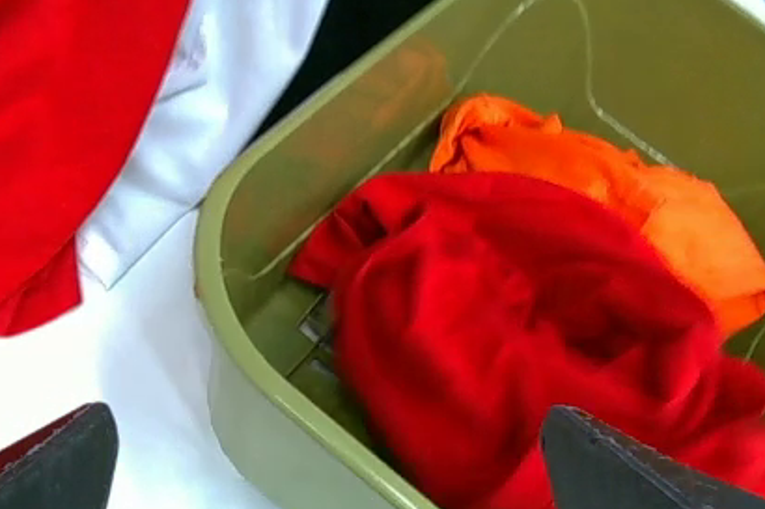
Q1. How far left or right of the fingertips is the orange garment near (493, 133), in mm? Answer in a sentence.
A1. Measured sideways from the fingers, the position of the orange garment near (493, 133) is 91 mm to the right.

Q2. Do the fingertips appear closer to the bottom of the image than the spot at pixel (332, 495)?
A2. No.

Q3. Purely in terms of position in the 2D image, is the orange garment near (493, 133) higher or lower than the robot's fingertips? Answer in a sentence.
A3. In the 2D image, the orange garment near (493, 133) appears higher than the robot's fingertips.

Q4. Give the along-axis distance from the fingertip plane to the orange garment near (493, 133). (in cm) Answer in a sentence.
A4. Along the gripper's pointing direction, the orange garment near (493, 133) lies ahead of the fingertips by 30 cm.

